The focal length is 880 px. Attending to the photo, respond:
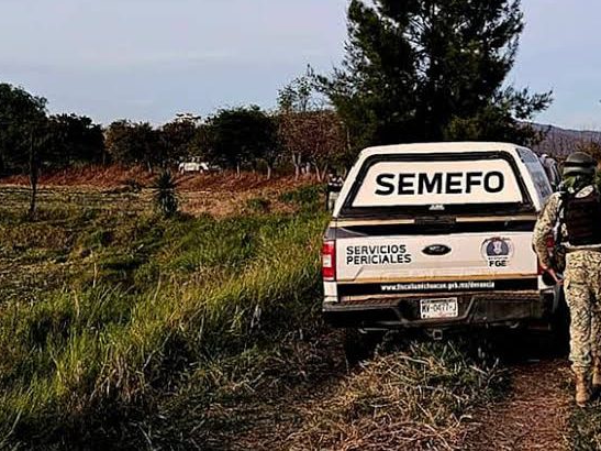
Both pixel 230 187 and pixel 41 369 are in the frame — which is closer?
pixel 41 369

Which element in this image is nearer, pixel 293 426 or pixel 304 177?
pixel 293 426

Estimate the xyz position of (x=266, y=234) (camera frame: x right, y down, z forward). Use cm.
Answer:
(-78, 21, 2015)

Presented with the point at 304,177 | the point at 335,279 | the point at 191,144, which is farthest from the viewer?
the point at 191,144

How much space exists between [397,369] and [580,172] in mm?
1989

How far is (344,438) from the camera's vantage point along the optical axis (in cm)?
535

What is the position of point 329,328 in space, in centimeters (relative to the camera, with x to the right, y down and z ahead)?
(28, 102, 874)

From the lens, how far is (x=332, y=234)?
688cm

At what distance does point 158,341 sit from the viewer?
6808 mm

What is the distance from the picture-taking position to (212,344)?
723 cm

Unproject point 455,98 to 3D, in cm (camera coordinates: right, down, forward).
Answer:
(522, -427, 2961)

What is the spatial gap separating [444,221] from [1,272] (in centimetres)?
1860

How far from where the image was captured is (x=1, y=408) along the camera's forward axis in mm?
4951

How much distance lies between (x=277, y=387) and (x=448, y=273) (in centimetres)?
157

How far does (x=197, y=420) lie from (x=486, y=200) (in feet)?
9.47

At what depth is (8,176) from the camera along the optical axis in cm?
5737

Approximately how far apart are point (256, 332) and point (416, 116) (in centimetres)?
2331

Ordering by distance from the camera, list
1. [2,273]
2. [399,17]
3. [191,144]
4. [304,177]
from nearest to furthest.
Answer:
[2,273]
[399,17]
[304,177]
[191,144]

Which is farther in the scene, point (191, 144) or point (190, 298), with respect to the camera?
point (191, 144)

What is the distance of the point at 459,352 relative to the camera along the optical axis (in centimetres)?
700

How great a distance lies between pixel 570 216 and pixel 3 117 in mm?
51754

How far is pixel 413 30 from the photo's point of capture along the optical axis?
1213 inches

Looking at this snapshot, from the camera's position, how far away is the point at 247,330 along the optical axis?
774 cm
